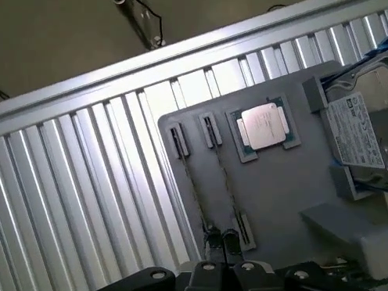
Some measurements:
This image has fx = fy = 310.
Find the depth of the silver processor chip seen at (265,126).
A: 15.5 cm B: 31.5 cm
B
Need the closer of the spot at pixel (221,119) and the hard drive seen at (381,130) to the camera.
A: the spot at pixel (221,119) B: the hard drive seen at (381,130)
B
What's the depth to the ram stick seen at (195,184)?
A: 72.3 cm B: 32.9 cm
B
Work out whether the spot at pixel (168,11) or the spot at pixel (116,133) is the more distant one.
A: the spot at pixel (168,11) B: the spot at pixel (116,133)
A
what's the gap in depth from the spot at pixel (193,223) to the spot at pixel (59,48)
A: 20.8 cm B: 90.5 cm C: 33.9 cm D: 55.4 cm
B
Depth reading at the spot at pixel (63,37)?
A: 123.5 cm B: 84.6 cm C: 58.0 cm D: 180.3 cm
A
